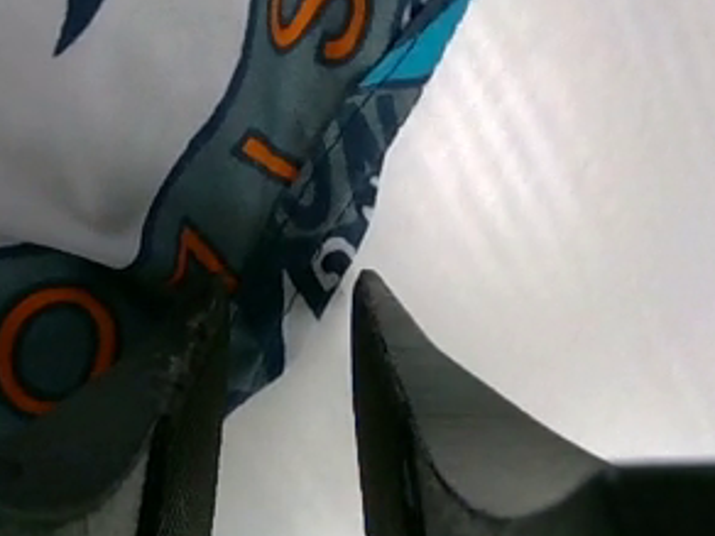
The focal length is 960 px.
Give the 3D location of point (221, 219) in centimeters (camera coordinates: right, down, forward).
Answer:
(-2.1, -0.7, 14.5)

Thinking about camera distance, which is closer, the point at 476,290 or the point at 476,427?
the point at 476,427

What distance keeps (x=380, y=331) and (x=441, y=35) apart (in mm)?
57

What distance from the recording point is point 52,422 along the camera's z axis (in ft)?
0.30

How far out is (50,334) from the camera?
0.14 metres

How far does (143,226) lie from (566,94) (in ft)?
0.25

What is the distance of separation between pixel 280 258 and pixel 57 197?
35mm

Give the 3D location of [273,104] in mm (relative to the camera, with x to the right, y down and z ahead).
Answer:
(-13, -25, 143)

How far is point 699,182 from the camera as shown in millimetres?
181

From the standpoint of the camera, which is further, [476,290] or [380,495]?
[476,290]

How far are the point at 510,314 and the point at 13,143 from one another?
9.1 centimetres

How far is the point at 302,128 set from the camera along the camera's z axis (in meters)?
0.15

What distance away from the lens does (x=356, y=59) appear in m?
0.15

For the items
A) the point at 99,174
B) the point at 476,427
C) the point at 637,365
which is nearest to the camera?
the point at 476,427

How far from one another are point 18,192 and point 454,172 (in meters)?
0.07

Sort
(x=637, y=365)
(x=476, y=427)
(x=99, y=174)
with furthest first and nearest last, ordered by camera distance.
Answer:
(x=637, y=365) → (x=99, y=174) → (x=476, y=427)

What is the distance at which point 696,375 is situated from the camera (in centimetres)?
19.4

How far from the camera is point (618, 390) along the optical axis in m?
0.19

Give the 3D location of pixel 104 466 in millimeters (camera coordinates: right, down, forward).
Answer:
(-21, 16, 80)

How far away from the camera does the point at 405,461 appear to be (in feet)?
0.29

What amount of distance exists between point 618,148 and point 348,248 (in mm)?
54

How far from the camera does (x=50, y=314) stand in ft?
0.47
